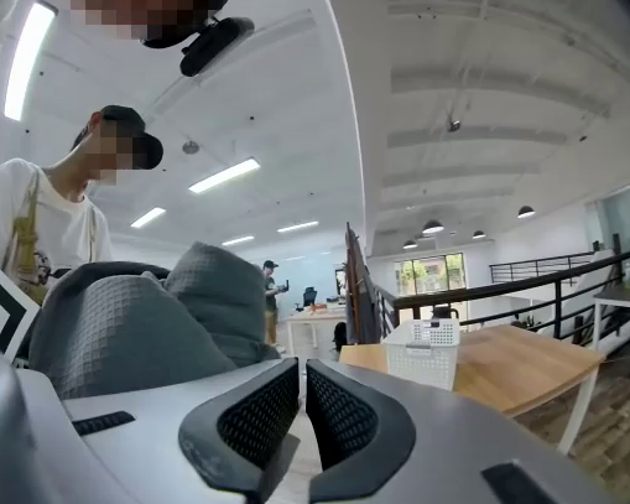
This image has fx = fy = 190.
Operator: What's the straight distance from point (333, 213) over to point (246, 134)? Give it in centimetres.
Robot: 355.5 cm
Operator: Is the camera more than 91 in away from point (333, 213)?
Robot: yep
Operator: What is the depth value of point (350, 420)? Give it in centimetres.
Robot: 6.3 cm
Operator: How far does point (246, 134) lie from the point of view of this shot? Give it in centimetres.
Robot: 259.4 cm
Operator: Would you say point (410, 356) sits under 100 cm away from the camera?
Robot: yep
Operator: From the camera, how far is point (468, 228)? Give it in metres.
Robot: 5.943 m
